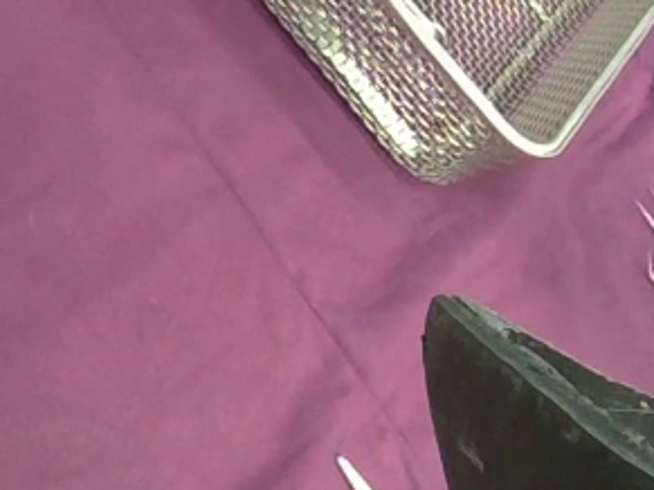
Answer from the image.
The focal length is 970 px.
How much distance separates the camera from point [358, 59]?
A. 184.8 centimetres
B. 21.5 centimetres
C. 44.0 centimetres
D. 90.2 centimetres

C. 44.0 centimetres

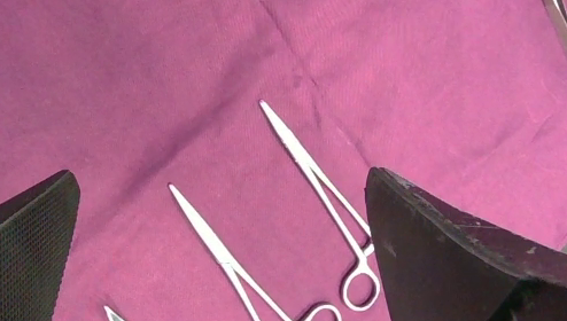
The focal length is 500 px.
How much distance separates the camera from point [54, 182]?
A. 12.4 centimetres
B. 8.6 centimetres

A. 12.4 centimetres

